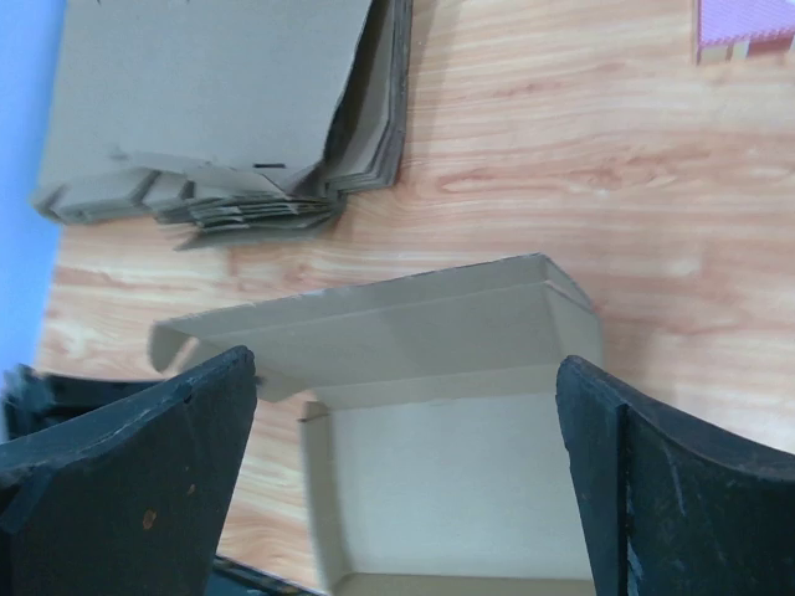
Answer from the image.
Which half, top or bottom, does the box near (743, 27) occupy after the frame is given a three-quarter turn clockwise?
top
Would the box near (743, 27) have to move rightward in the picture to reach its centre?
no
